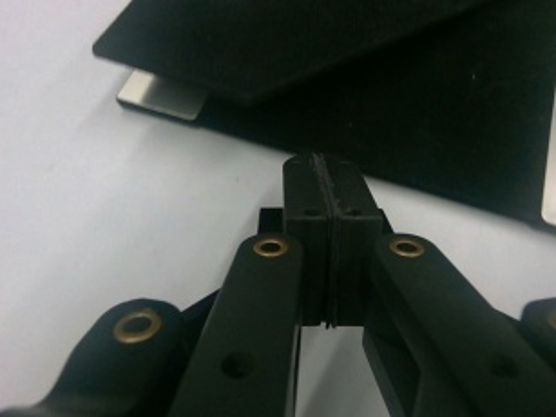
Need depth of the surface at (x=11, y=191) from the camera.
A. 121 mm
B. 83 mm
A. 121 mm
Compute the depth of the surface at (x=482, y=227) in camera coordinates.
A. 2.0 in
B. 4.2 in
B. 4.2 in
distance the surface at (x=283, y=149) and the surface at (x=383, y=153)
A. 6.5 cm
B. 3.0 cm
B. 3.0 cm
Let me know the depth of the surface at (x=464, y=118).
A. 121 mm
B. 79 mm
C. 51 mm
A. 121 mm
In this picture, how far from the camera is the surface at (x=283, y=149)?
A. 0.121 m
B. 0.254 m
A. 0.121 m
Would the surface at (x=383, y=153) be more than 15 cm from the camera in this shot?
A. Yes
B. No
B. No
